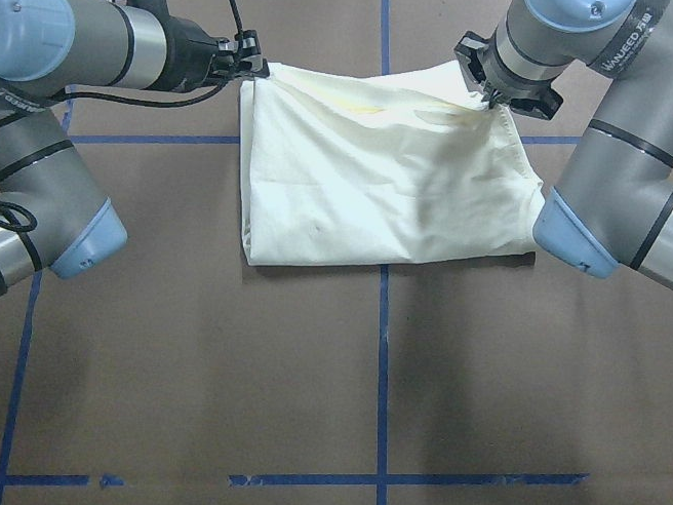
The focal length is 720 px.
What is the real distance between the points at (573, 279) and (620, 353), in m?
0.097
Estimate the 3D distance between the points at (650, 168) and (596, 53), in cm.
9.8
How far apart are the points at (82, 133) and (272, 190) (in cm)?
27.0
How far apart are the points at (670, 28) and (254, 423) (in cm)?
56.4
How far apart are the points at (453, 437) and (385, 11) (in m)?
0.561
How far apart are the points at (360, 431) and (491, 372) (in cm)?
15.8
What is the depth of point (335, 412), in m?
0.783
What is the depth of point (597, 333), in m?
0.818
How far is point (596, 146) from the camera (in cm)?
56.1
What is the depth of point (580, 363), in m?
0.801
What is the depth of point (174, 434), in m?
0.768
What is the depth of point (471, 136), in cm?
86.2
